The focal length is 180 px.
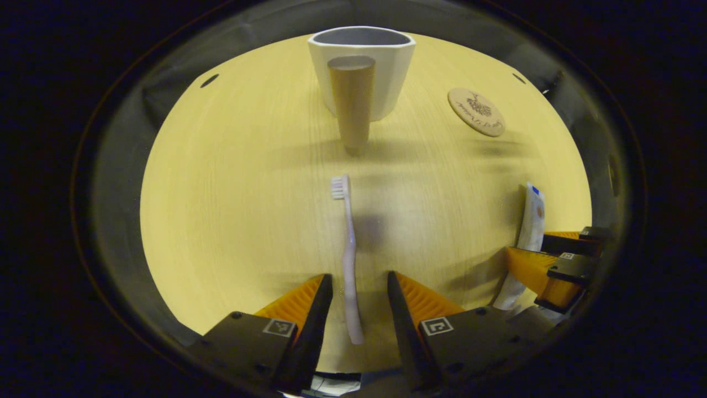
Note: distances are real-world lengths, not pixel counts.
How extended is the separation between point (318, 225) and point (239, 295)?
13.0 cm

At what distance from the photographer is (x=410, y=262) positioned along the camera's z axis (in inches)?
5.58

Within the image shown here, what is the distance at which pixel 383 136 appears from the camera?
0.160 meters

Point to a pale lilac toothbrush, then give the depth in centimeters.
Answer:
(348, 249), 13.9 centimeters

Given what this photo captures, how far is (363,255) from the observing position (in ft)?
0.470

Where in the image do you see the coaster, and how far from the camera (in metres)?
(475, 111), 0.166 metres

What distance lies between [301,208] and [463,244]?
0.508 feet

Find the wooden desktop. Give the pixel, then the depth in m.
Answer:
[232, 209], 0.149 m

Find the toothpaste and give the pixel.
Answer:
(532, 216)

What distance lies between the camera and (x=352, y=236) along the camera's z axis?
14.2 cm

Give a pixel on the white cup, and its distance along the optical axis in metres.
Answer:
(389, 72), 0.091 metres

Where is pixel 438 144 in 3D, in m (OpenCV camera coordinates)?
(0.087, -0.071, 0.159)

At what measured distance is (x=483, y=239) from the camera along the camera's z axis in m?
0.142

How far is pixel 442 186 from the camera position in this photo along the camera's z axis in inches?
5.97

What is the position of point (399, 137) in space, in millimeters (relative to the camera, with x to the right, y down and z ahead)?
(44, -76, 160)

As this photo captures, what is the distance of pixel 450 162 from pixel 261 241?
0.664 feet

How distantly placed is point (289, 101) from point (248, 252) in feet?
0.656

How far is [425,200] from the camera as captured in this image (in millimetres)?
150

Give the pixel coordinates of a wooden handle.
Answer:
(352, 100)

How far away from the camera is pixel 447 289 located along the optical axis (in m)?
0.136

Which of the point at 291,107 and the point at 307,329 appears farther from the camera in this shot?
the point at 291,107

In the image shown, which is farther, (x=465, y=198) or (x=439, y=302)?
(x=465, y=198)
